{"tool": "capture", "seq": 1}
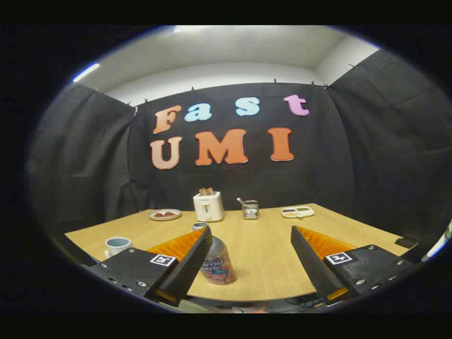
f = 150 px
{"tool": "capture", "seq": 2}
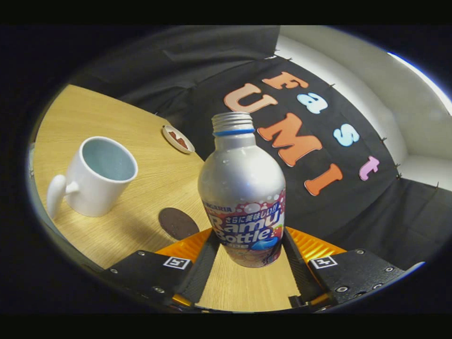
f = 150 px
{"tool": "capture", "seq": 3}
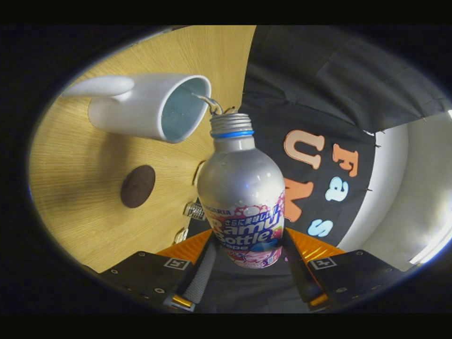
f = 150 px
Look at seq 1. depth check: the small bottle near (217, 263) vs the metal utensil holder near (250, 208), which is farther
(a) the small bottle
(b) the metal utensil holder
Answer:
b
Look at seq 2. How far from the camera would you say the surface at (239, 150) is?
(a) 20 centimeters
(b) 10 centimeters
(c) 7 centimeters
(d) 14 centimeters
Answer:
b
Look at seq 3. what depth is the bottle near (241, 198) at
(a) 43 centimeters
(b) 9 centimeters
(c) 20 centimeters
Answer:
b
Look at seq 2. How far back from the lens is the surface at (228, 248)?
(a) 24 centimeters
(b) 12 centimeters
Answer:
b
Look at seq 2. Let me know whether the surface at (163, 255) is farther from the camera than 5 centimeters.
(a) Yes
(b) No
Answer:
a
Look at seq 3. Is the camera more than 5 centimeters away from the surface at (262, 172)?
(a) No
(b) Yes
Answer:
b
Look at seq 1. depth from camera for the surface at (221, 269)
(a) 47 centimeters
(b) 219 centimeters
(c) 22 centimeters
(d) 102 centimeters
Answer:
c
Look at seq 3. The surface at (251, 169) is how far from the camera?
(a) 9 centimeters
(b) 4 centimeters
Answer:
a
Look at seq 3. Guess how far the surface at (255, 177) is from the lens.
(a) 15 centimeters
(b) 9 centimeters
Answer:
b
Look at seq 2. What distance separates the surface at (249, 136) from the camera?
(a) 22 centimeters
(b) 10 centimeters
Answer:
b
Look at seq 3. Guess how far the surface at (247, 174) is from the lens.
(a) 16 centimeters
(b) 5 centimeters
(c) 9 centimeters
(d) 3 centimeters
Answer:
c
